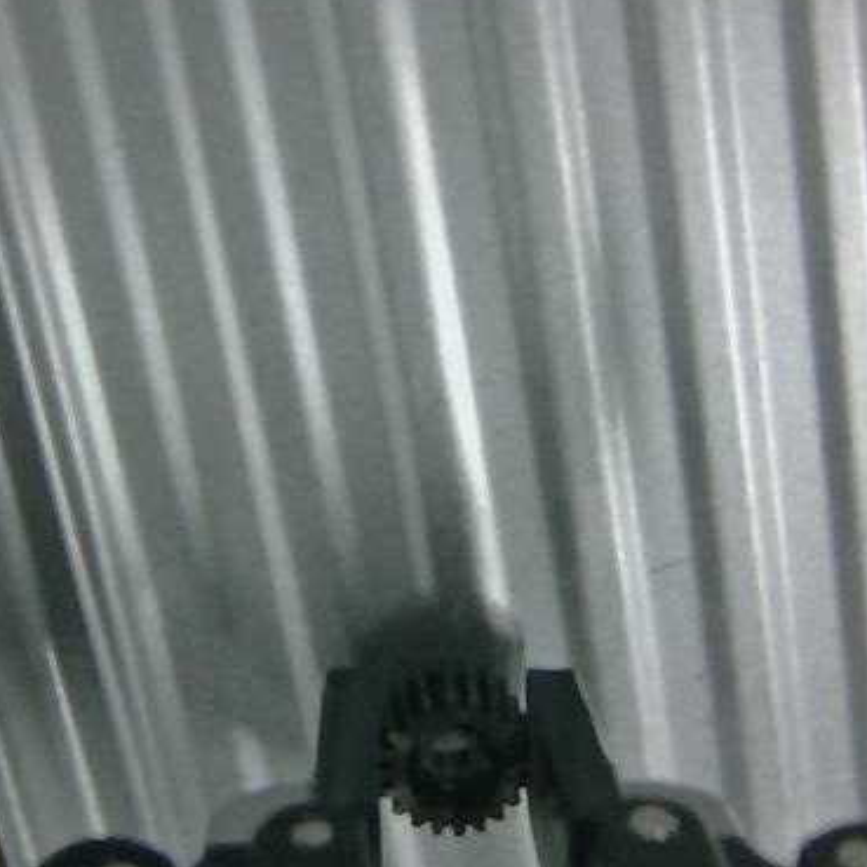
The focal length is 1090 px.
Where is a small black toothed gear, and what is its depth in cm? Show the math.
Position in the image: (454, 722)
Edges: (454, 668), (454, 832)
Span in the image = 832 - 668 = 164 px
Real span ≈ 2.2 cm
Depth = focal length * real span / span in the image = 1090 * 2.2 / 164 = 14.6 cm
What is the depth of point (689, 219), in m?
0.15
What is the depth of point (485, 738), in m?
0.15
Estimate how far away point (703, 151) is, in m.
0.14
